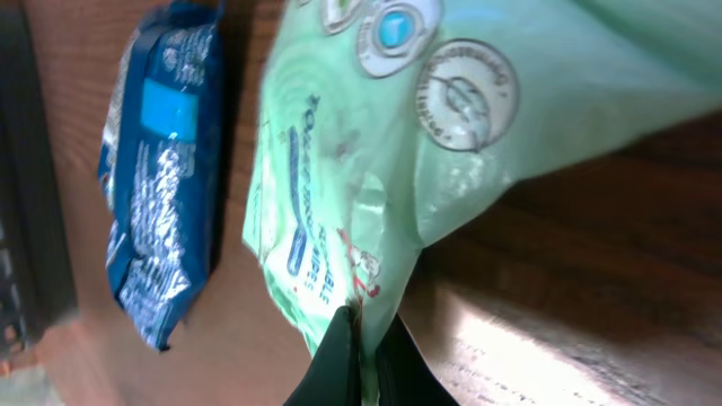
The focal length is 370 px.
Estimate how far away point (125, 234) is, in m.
0.161
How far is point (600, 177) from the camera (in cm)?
7.6
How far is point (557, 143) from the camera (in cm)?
7.2
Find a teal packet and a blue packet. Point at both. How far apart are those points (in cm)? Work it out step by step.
Teal packet: at (437, 99), depth: about 7.2 cm
Blue packet: at (161, 130), depth: about 13.1 cm
Gap across the image: about 8.6 cm
Depth gap = 13.1 - 7.2 = 5.9 cm
Distance = sqrt(gap across the image^2 + depth gap^2) = sqrt(8.6^2 + 5.9^2) = 10.4 cm
